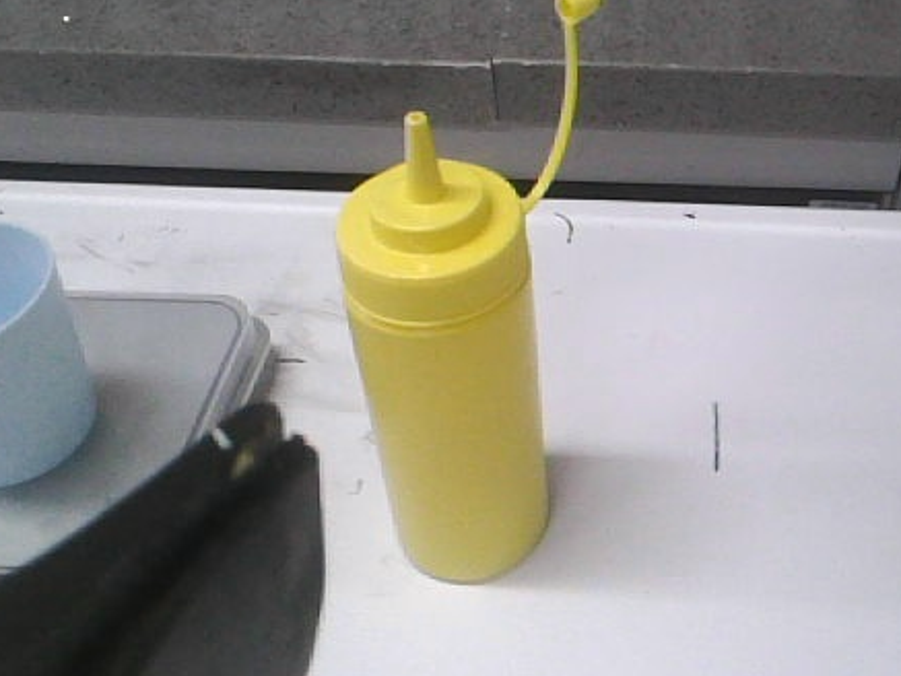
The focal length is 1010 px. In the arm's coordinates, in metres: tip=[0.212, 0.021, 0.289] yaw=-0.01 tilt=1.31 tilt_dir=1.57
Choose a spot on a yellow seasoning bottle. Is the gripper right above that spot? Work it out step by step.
Yellow seasoning bottle: at (431, 229)
Where the gripper would land: below the picture
Gap right in the picture ≈ -0.058 m
Gap up in the picture ≈ 0.165 m
Picture right, in the arm's axes = (cos(yaw), sin(yaw)) = (cos(-0.01), sin(-0.01)) = (1.000, -0.010)
Picture up, in the arm's axes = (-sin(yaw), cos(yaw)) = (0.010, 1.000)
Move = gap right * picture right + gap up * picture up = -0.058 * (1.000, -0.010) + 0.165 * (0.010, 1.000) = (-0.056, 0.166) m
New position = tip + move = (0.212, 0.021) + (-0.056, 0.166) = (0.156, 0.187) m
Length of the move = sqrt((-0.056)^2 + 0.166^2) = 0.175 m
Lined up (within 0.02 m)? 0.175 >= 0.02, so no
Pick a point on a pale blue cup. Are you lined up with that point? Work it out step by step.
Pale blue cup: at (15, 380)
Where the gripper would land: below the picture
Gap right in the picture ≈ -0.214 m
Gap up in the picture ≈ 0.174 m
Picture right, in the arm's axes = (cos(yaw), sin(yaw)) = (cos(-0.01), sin(-0.01)) = (1.000, -0.010)
Picture up, in the arm's axes = (-sin(yaw), cos(yaw)) = (0.010, 1.000)
Move = gap right * picture right + gap up * picture up = -0.214 * (1.000, -0.010) + 0.174 * (0.010, 1.000) = (-0.212, 0.176) m
New position = tip + move = (0.212, 0.021) + (-0.212, 0.176) = (0.000, 0.197) m
Length of the move = sqrt((-0.212)^2 + 0.176^2) = 0.276 m
Lined up (within 0.02 m)? 0.276 >= 0.02, so no
